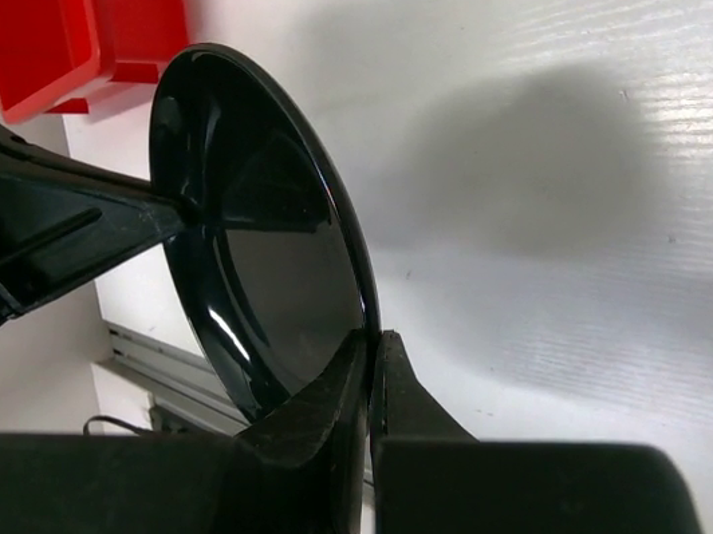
Query: The point at x=113, y=384 and the point at x=595, y=213: which is further from the camera?
Result: The point at x=113, y=384
Query: what is distance between the point at x=595, y=213 and the point at x=260, y=362
A rough figure will do.
Result: Approximately 16 centimetres
Query: Which is nearer to the camera, would you say: the point at x=31, y=254 or the point at x=20, y=378?
Result: The point at x=31, y=254
Query: Tell me the distance from the viewpoint to the point at x=260, y=362. A rough figure will do.
Result: Approximately 23 centimetres
Query: From the point at x=618, y=419, how far is the point at x=708, y=459? A rough figure will do.
Result: Approximately 4 centimetres
